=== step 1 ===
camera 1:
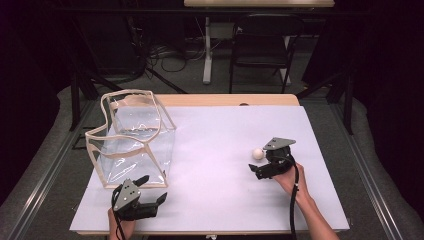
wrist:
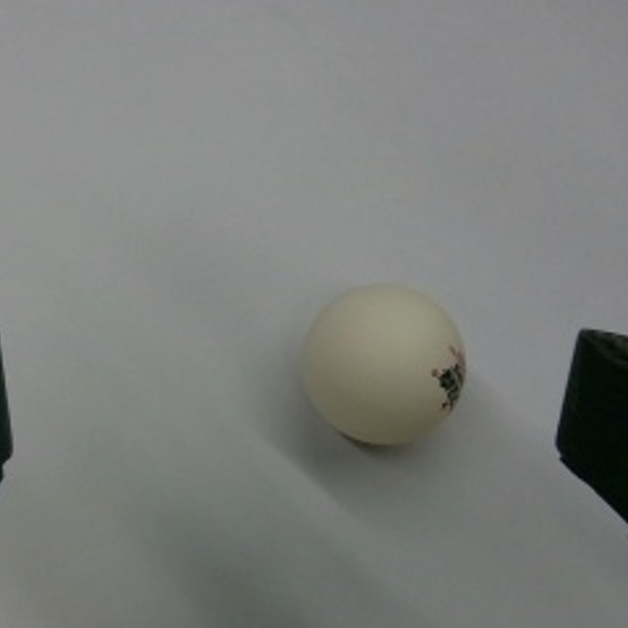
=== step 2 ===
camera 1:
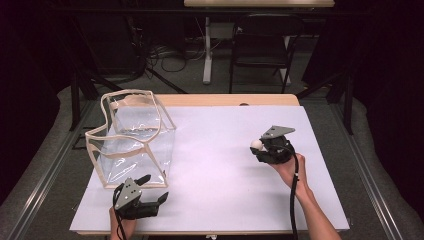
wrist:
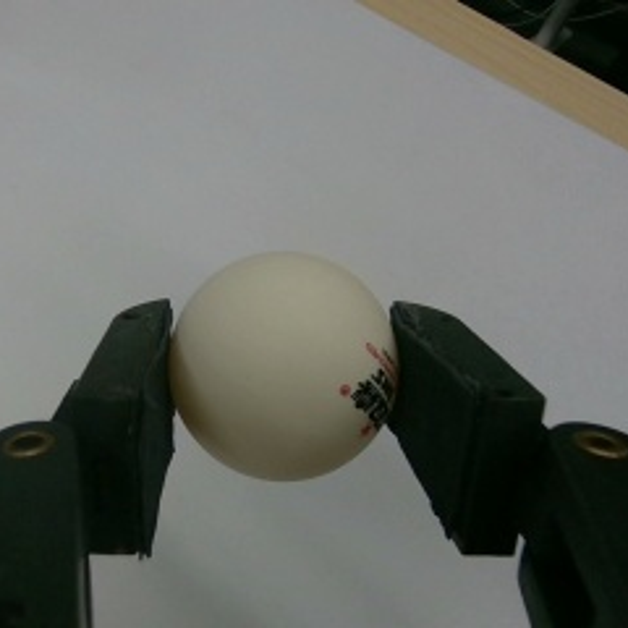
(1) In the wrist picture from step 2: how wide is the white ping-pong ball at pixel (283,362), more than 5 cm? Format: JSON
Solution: {"value": false}
